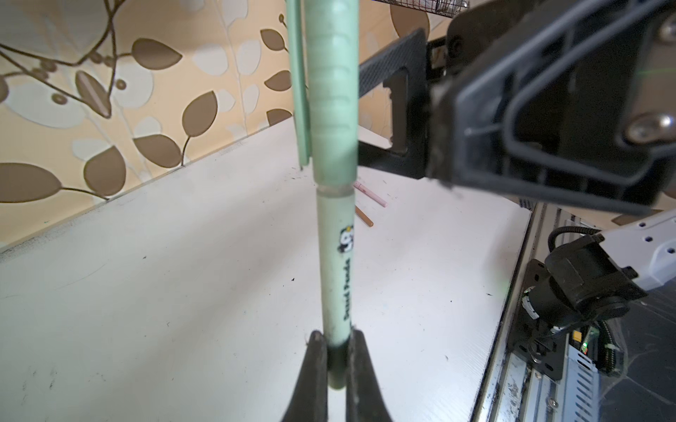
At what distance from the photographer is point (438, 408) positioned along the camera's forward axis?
301 millimetres

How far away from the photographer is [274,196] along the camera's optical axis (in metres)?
0.525

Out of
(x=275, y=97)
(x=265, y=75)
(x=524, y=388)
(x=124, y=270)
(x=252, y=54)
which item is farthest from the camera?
(x=275, y=97)

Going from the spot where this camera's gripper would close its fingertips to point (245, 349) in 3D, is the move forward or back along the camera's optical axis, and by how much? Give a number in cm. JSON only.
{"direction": "forward", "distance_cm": 23.3}

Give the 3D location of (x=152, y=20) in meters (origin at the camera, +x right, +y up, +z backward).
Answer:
(-0.337, 0.324, -0.427)

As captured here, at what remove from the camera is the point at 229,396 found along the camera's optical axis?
0.294 metres

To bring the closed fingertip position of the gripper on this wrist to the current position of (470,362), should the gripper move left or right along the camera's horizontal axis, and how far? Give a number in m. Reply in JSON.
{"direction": "right", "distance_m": 0.192}

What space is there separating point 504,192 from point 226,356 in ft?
1.231

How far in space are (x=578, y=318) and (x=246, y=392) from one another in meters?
0.460

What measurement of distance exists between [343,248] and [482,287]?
44.6 cm

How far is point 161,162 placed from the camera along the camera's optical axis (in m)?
0.546

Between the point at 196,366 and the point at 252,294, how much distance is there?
10.8 cm

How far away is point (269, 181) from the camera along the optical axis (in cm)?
55.3

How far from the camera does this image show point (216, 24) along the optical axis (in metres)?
0.506

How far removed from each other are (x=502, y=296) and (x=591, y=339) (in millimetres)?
134

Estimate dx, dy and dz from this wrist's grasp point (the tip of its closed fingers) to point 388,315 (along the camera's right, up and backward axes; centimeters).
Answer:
(8.2, -10.6, -27.8)

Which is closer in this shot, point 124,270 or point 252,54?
point 124,270

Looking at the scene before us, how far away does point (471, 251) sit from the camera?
466 mm

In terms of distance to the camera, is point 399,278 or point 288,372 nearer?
point 288,372

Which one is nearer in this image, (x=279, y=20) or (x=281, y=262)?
(x=281, y=262)

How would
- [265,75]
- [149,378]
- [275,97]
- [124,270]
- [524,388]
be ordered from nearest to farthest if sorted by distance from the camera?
[149,378]
[524,388]
[124,270]
[265,75]
[275,97]

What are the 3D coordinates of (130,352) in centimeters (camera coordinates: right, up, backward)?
(-27.9, -18.0, -31.6)

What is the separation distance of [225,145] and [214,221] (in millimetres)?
273

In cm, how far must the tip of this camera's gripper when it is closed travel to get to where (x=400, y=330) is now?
30.8

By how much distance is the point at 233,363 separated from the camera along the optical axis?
31.6 cm

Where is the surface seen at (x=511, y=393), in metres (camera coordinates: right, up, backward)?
(0.235, -0.231, -0.316)

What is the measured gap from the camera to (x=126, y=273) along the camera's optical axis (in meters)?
0.386
